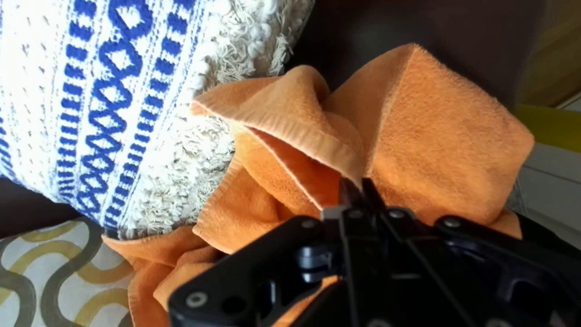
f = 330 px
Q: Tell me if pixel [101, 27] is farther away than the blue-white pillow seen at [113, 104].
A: No
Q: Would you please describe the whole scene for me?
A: An orange cloth lies in loose folds on a dark surface, with a black gripper reaching in from the bottom of the view. To its left is a white pillow with blue geometric patterns and a fluffy, textured cream section. At the lower left there is also a white fabric item with a wavy grey and yellow pattern.
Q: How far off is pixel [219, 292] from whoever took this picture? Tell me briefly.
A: The camera's distance to pixel [219, 292] comes out to 8.7 cm.
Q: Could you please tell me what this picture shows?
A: A black robotic gripper is positioned at an orange cloth lying beside a blue-and-white patterned pillow on a dark surface.
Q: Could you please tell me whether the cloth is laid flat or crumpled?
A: Crumpled, with loose folds
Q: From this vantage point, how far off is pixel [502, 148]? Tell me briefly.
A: Pixel [502, 148] lies at roughly 31.4 cm from the camera.
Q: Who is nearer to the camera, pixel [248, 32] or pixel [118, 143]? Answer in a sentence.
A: From the camera's viewpoint, the closer of pixel [248, 32] and pixel [118, 143] is pixel [248, 32].
